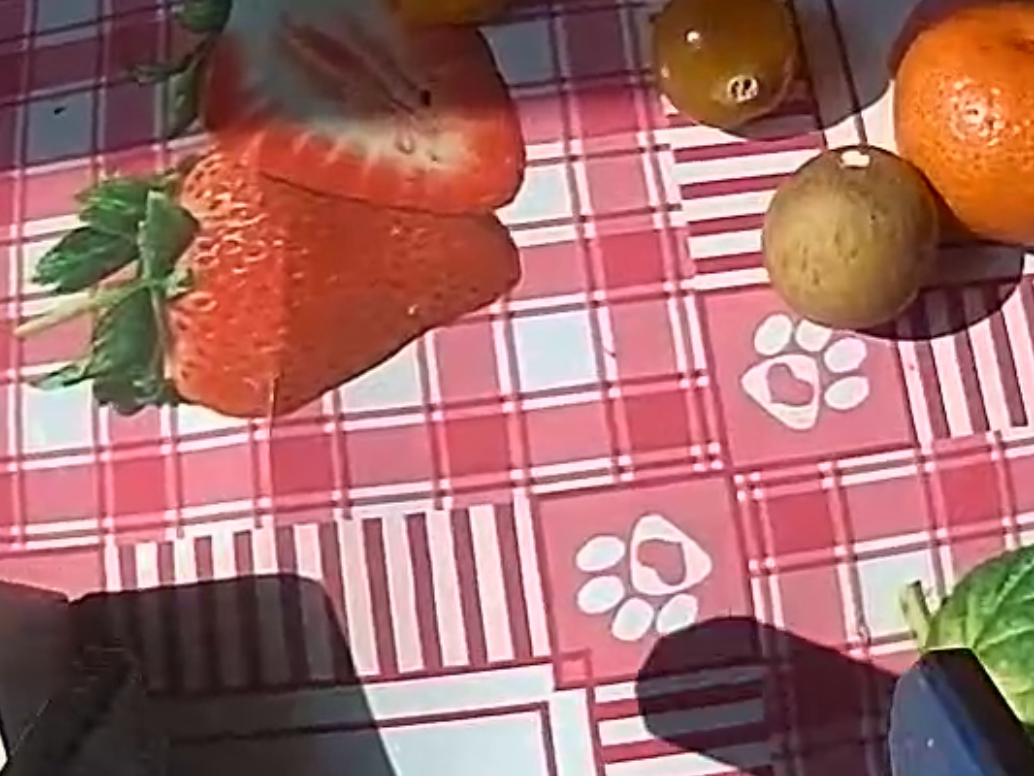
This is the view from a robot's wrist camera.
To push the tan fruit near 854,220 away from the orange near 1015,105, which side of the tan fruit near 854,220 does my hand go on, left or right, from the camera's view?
right

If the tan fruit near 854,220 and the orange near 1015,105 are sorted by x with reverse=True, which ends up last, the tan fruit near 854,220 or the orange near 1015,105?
the tan fruit

